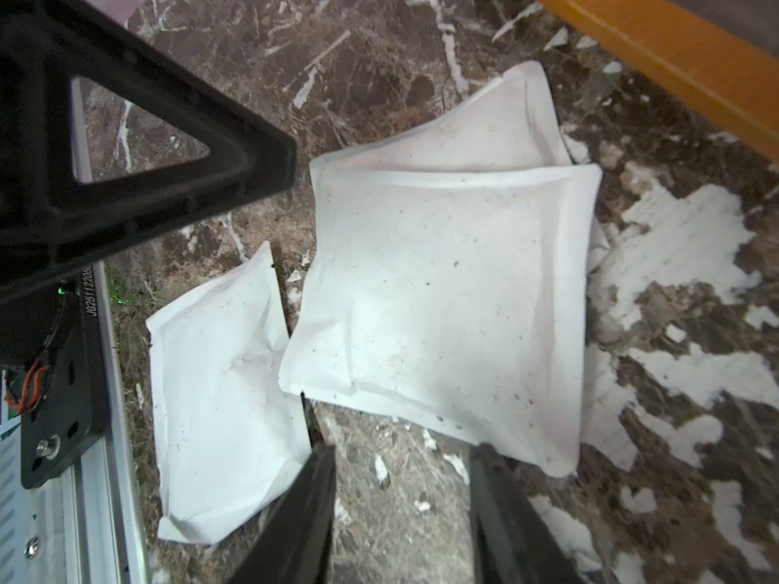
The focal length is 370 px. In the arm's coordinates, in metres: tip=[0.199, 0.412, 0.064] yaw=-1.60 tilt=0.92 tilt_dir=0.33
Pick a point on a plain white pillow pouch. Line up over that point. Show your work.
Plain white pillow pouch: at (230, 424)
Where the gripper would land: (460, 450)
Offset right in the picture ≈ -0.105 m
Offset up in the picture ≈ 0.007 m
Picture right, in the arm's axes = (cos(yaw), sin(yaw)) = (cos(-1.60), sin(-1.60)) = (-0.029, -1.000)
Picture up, in the arm's axes = (-sin(yaw), cos(yaw)) = (1.000, -0.029)
Move = offset right × picture right + offset up × picture up = -0.105 × (-0.029, -1.000) + 0.007 × (1.000, -0.029) = (0.010, 0.105) m
Goal = tip + move = (0.199, 0.412) + (0.010, 0.105) = (0.209, 0.517) m
Distance to move = √(0.010² + 0.105²) = 0.105 m
Lined up before moving (within 0.02 m)? 0.105 ≥ 0.02, so no
